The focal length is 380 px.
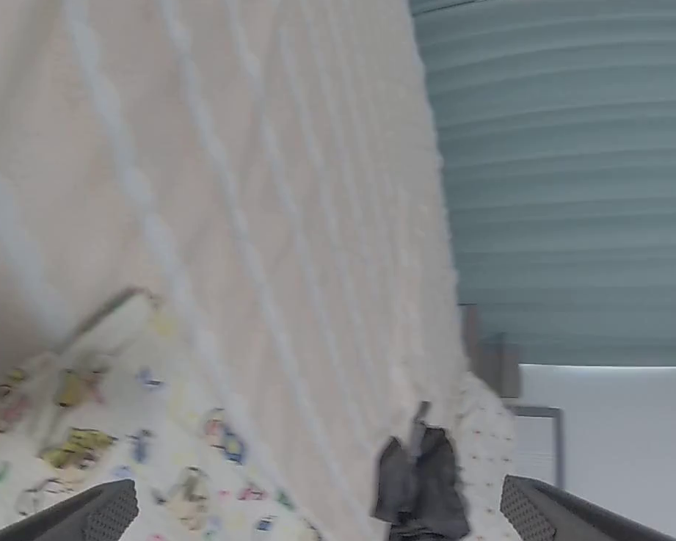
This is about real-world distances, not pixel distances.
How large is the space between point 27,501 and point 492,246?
1.670 metres

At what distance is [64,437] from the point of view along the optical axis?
132mm

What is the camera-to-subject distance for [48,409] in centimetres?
12.9

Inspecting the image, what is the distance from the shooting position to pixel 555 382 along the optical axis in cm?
172.2

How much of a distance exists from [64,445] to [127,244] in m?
0.109

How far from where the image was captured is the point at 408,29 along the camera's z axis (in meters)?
0.915

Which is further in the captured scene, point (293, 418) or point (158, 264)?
point (293, 418)

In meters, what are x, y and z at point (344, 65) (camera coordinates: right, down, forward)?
(0.011, -0.282, 0.492)

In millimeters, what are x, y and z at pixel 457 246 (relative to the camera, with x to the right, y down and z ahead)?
(522, -108, 1633)

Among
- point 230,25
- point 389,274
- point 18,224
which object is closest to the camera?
point 18,224

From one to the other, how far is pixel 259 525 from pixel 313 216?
293mm

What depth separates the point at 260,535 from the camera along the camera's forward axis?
0.268m

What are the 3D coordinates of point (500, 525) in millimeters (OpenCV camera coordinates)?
(580, 877, 1104)

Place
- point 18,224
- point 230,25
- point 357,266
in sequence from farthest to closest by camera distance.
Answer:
point 357,266, point 230,25, point 18,224

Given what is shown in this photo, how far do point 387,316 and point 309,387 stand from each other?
265 millimetres

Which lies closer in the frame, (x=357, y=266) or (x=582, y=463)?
(x=357, y=266)

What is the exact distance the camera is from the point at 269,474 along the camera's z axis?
28.8 cm

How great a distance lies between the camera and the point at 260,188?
31.0 cm

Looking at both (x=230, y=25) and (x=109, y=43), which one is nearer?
(x=109, y=43)

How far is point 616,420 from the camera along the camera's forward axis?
1432mm

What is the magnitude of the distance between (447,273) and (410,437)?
2.030 feet

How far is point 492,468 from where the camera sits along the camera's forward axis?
1.266 meters

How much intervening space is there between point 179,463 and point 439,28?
1398mm
